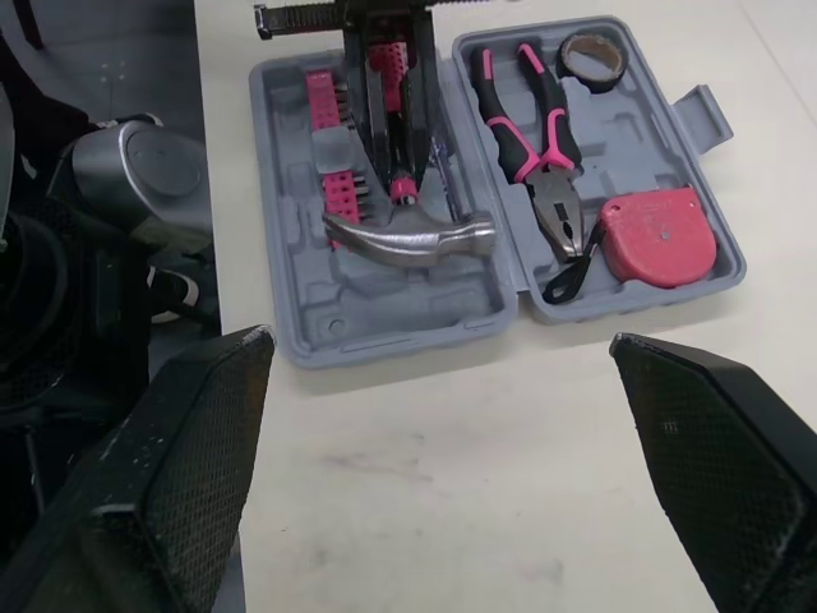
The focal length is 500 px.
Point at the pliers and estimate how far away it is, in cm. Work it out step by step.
Location: (545, 173)
Edge pixels: (499, 163), (572, 136)
Size in pixels = √((572 - 499)² + (163 - 136)²) = 78 px
Real size ≈ 4.7 cm
Depth = focal length × real size / size in pixels = 500 × 4.7 / 78 = 30.1 cm
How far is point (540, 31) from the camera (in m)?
0.320
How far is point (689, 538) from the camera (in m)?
0.077
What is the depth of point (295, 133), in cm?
29.8
